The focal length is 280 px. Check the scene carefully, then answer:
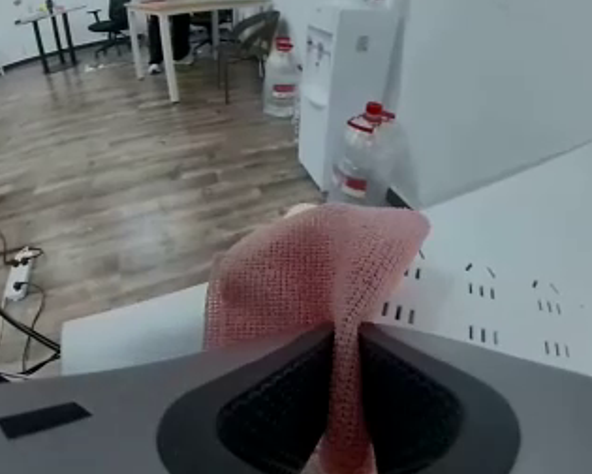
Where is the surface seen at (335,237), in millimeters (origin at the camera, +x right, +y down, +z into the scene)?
(17, 1, 123)

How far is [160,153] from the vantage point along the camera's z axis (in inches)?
65.43

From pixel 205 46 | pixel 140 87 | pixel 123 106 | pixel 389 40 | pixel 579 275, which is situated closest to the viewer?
pixel 579 275

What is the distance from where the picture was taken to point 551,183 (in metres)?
0.24

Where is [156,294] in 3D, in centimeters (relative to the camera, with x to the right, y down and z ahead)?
(-51.7, 22.0, 106.2)

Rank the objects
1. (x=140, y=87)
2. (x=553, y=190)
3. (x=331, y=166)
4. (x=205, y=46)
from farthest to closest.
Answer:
1. (x=205, y=46)
2. (x=140, y=87)
3. (x=331, y=166)
4. (x=553, y=190)

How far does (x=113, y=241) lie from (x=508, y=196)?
141.5 cm

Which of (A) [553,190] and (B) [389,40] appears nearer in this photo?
(A) [553,190]

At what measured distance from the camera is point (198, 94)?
2.26 meters

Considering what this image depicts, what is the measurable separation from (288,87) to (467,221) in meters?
1.92

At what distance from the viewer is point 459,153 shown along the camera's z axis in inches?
33.60

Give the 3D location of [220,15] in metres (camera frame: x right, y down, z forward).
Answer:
(-1.135, -2.844, 3.136)

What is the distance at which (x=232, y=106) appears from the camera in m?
2.10

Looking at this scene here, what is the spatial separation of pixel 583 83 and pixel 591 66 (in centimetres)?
4.6

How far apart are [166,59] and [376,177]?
1937 millimetres

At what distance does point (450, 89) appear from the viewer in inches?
30.97

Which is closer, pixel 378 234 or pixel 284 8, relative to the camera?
pixel 378 234

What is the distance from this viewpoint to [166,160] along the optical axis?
1.61 metres

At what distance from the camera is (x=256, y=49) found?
1920 mm

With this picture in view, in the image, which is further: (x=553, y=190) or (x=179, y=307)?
(x=553, y=190)

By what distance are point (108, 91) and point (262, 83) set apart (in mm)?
1543

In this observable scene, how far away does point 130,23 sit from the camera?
89.37 inches

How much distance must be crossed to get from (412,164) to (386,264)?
1135mm
